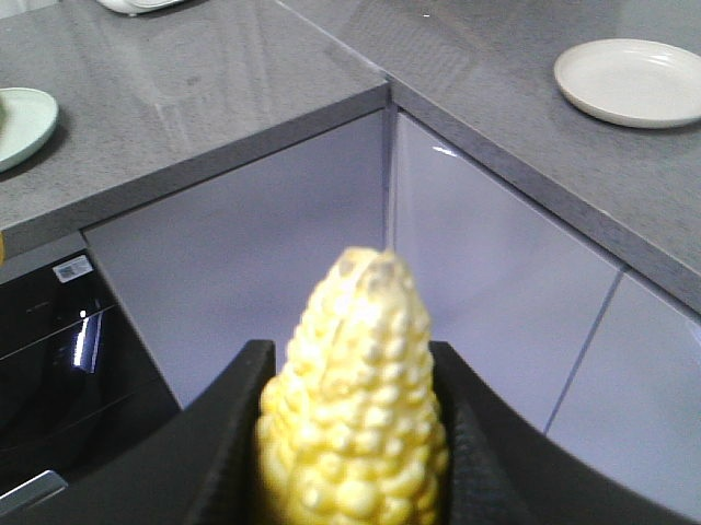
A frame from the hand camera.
Given the surface at <287, 173> and the cob located at <356, 420>, return the one closer to the camera. The cob located at <356, 420>, it seems.
Report the depth value at the surface at <489, 427>. Somewhere near 3.3 in.
The surface at <340, 342> — depth? That's 3.4 in.
Which of these two is further from the camera: the surface at <652, 503>, the surface at <480, 77>? The surface at <480, 77>, by depth.
From the camera, how far is the surface at <358, 443>? About 3.2 in.
how far away is the surface at <467, 478> from the camera in this shot About 3.3 in.
Tell me how far it is between the cob located at <356, 420> and the surface at <467, 478>. I'd say 0.8 in.
